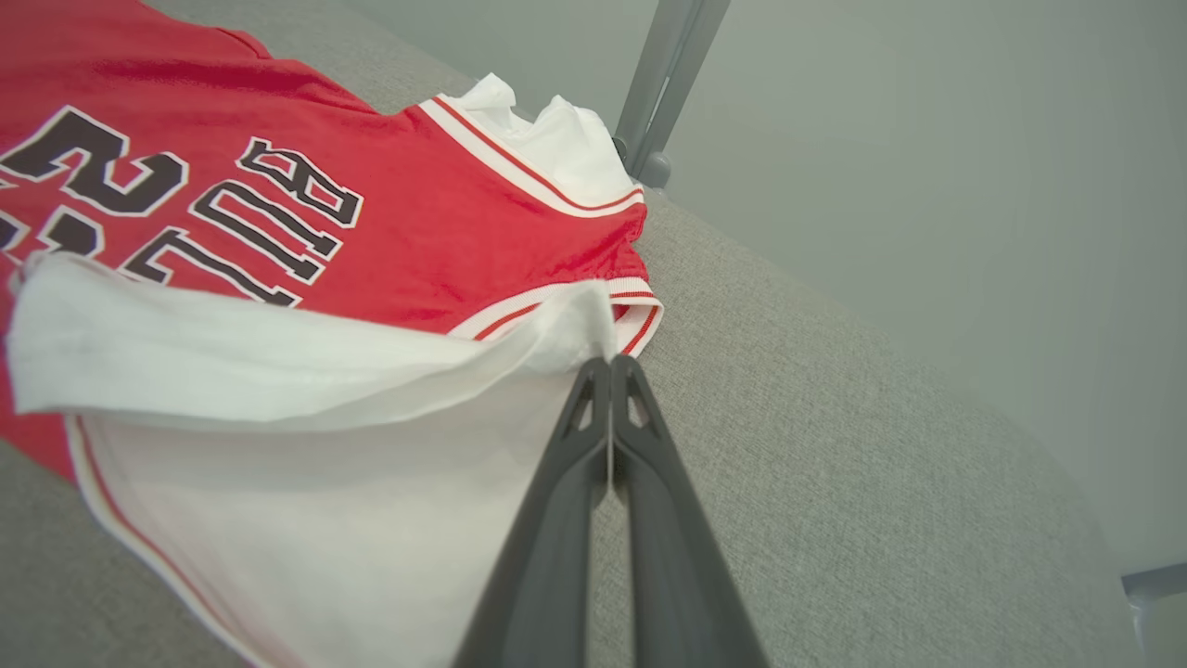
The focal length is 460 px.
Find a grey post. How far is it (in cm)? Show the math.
Location: (663, 84)
Endpoints: (633, 74), (688, 93)
Apparent size = sqrt((688 - 633)^2 + (93 - 74)^2) = 58 px
Real size ≈ 7.4 cm
Depth = focal length * real size / apparent size = 460 * 7.4 / 58 = 58.7 cm
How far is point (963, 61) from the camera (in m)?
0.42
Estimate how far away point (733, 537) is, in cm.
18.7
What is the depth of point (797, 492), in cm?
21.2
